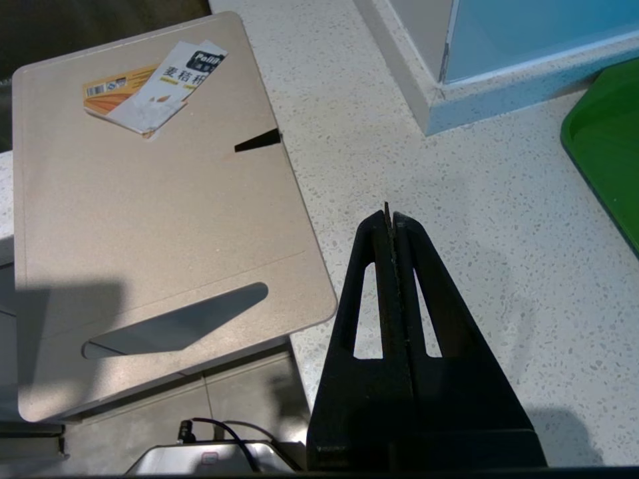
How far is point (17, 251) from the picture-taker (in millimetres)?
403

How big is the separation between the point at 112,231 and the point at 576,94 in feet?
1.517

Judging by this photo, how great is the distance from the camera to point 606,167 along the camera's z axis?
374 millimetres

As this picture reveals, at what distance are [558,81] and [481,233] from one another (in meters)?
0.171

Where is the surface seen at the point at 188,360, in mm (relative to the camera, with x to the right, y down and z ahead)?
(-104, 96, 347)

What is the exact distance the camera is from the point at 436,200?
381 mm

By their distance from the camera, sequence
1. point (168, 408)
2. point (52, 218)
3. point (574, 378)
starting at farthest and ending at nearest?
point (168, 408) → point (52, 218) → point (574, 378)

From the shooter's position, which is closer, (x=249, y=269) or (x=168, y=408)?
(x=249, y=269)

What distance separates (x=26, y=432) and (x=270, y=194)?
3.436 ft

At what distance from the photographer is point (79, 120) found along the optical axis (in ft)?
1.509

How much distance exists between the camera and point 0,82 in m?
0.801

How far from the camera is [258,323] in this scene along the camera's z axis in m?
0.350

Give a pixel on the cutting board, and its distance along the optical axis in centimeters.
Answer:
[143, 225], 40.0 centimeters

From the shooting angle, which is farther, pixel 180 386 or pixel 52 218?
pixel 180 386

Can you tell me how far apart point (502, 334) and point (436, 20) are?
255mm

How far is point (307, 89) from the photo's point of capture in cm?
45.0

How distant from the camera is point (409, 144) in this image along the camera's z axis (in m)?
0.408

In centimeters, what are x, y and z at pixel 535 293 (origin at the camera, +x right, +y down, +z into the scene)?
(17.3, 4.3, 33.7)
